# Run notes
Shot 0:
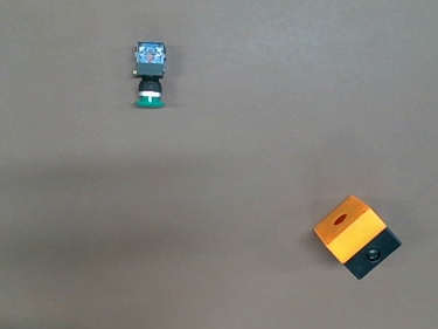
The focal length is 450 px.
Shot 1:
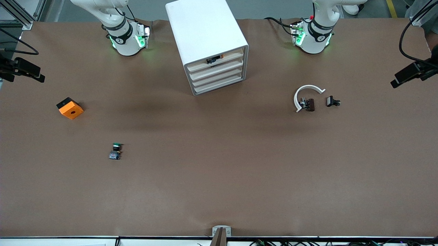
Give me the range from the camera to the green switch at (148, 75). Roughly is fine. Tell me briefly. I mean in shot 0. 57 centimeters, roughly.
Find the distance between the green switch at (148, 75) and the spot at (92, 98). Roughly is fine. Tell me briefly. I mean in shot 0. It's about 9 centimeters.
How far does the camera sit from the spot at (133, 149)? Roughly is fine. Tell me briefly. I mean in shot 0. Its depth is about 61 centimeters.
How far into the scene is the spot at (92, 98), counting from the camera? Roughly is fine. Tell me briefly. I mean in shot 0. Estimated at 60 centimeters.
